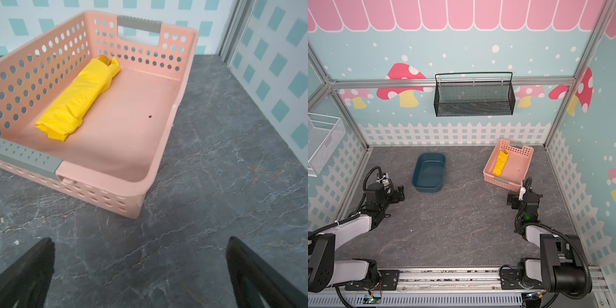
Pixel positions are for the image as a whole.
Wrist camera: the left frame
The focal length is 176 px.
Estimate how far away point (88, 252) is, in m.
0.164
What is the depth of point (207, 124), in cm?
27.6
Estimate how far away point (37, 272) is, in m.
0.082
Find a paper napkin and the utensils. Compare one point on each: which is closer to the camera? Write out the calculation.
Paper napkin: pixel (78, 100), depth ≈ 25.3 cm
Utensils: pixel (104, 57), depth ≈ 32.9 cm
Comparison: 25.3 < 32.9
Closer to the camera: paper napkin
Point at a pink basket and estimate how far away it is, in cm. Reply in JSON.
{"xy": [15, 81], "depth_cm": 22.1}
